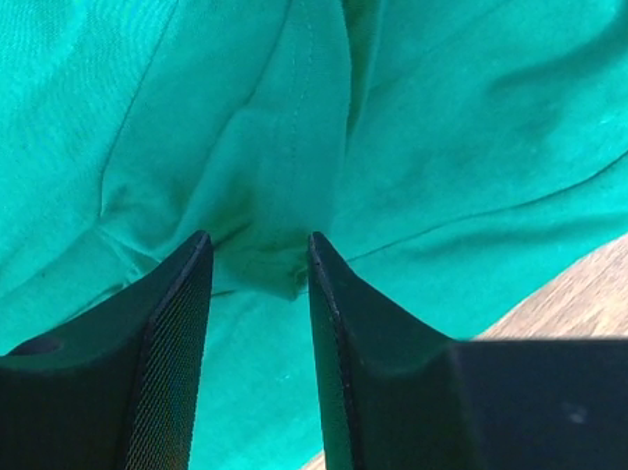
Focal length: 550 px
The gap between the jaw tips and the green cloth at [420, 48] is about 0.077 m.
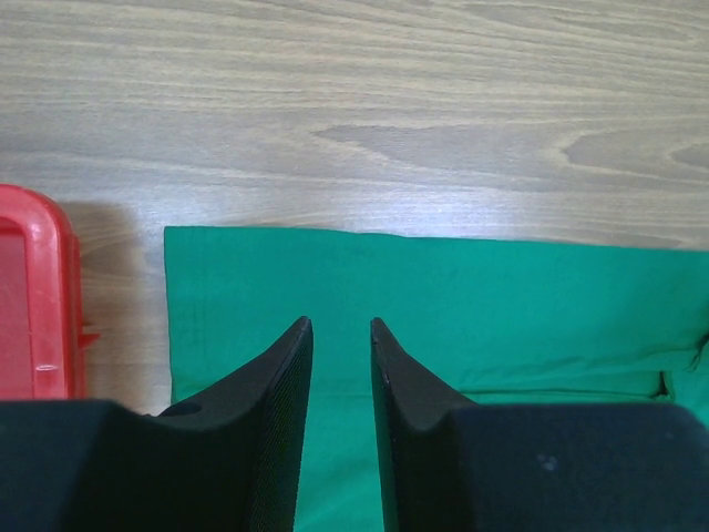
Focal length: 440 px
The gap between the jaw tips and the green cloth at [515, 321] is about 0.215 m.
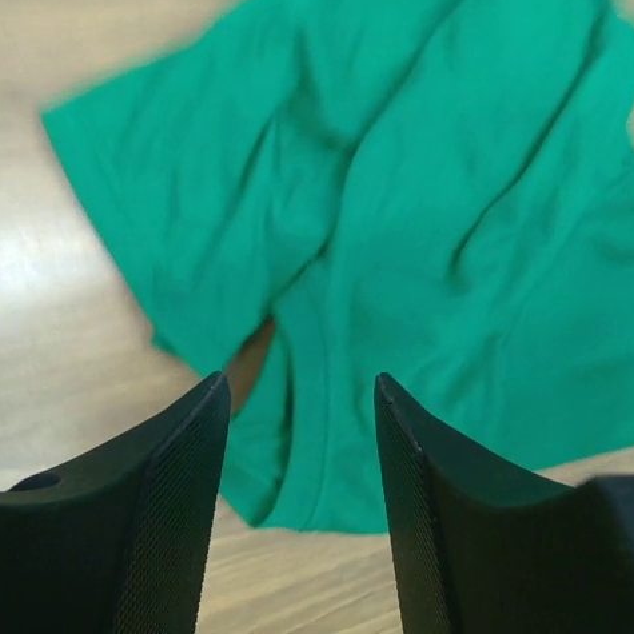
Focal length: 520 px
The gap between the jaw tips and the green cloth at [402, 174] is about 0.168 m.
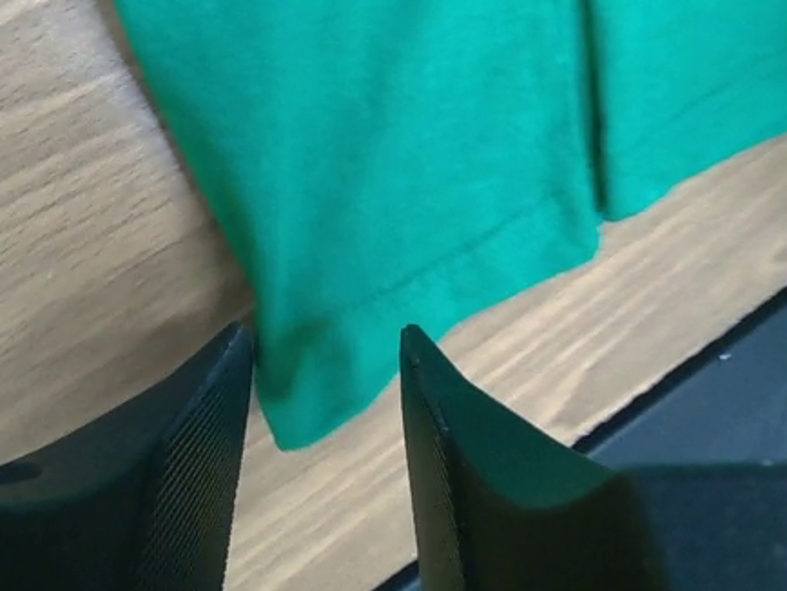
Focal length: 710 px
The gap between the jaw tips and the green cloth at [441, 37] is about 0.072 m.
